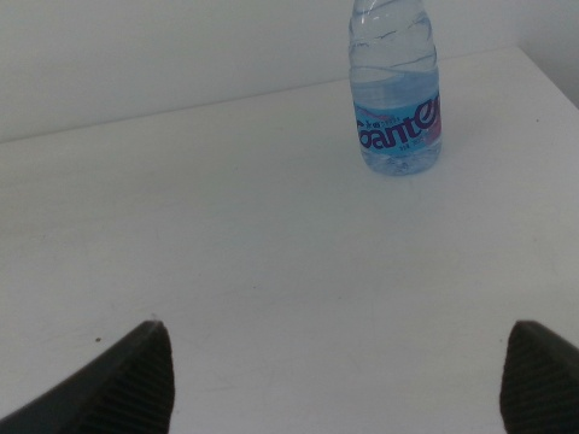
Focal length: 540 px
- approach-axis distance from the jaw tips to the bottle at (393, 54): 28.8 centimetres
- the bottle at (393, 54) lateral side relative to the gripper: right
